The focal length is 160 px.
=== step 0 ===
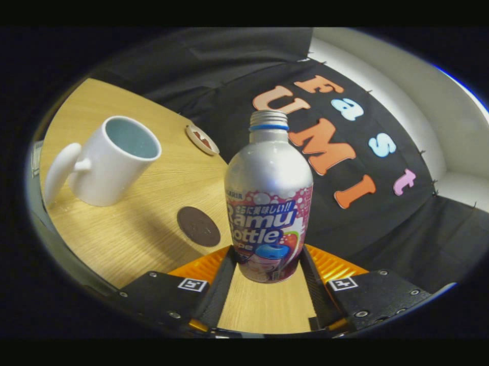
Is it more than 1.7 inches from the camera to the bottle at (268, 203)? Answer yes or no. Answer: Yes
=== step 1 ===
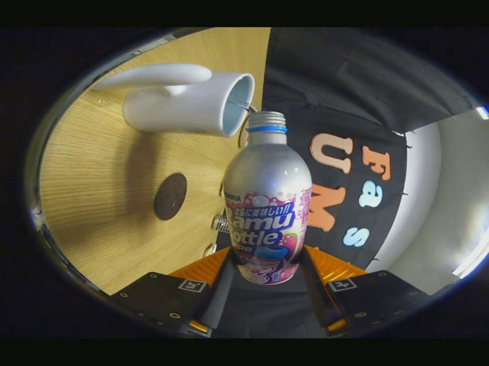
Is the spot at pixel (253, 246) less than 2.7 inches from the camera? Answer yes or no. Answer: No
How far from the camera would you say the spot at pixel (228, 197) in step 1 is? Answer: The depth is 4.2 inches.
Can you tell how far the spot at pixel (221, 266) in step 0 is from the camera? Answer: Close to 4.0 inches.
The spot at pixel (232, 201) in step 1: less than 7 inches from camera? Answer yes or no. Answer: Yes
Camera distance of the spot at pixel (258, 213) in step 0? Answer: 3.9 inches or so.
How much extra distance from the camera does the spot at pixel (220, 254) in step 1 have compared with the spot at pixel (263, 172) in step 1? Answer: 1.3 inches, approximately.
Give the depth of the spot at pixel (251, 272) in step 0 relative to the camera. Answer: The spot at pixel (251, 272) in step 0 sits about 4.7 inches away.
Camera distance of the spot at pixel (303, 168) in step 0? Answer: 4.0 inches or so.
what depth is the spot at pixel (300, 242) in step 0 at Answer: It's roughly 4.5 inches from the lens.
